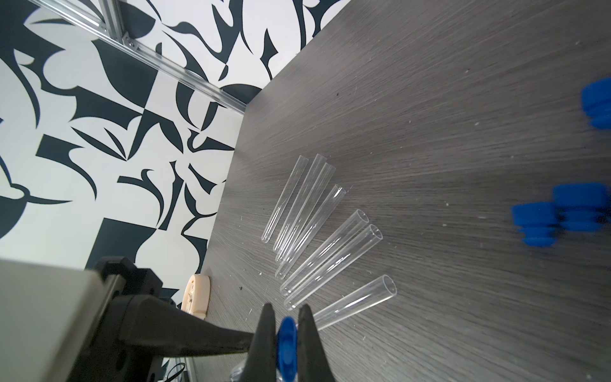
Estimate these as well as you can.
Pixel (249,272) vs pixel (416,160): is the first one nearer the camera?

No.

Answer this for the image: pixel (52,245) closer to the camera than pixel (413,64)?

No.

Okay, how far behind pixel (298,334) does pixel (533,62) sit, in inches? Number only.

2.5

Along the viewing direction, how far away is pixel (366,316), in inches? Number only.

7.2

